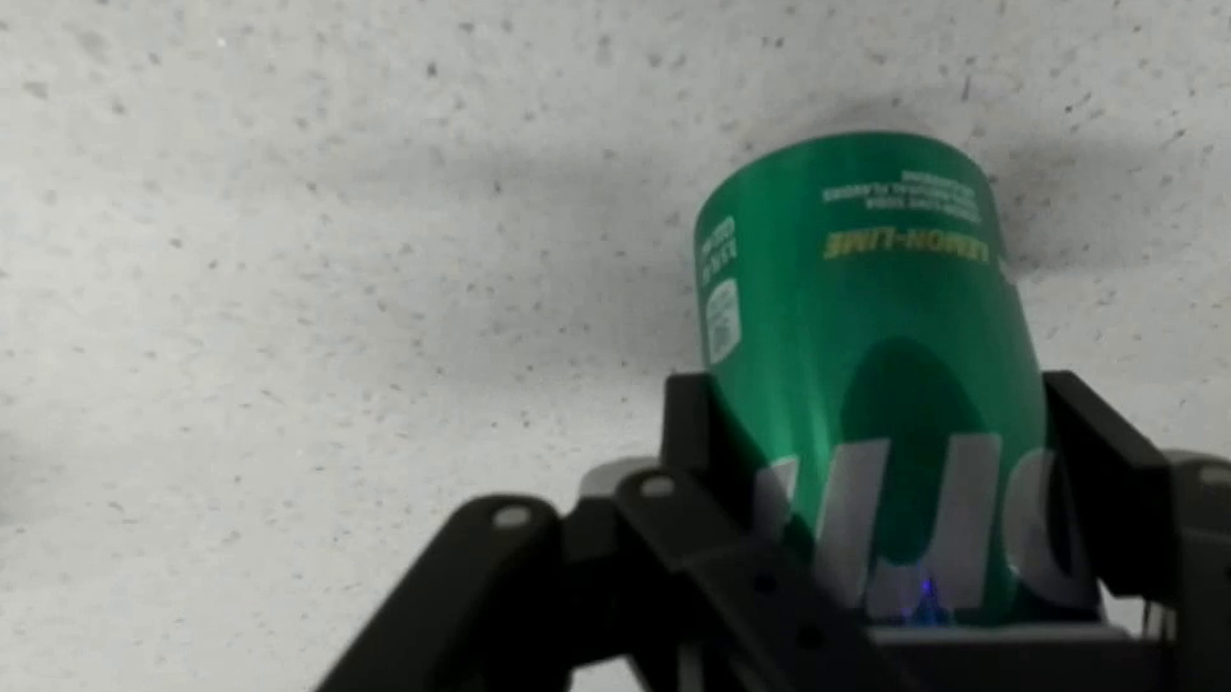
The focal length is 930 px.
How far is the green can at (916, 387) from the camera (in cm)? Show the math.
Physical size ≈ 4.7 cm
Edges: (740, 436), (1033, 356)
Size in the image = √((1033 - 740)² + (436 - 356)²) = 304 px
Distance = focal length · physical size / size in the image = 930 · 4.7 / 304 = 14.4 cm
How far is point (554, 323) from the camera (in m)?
0.217
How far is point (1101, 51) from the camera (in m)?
0.176
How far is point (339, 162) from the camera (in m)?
0.174
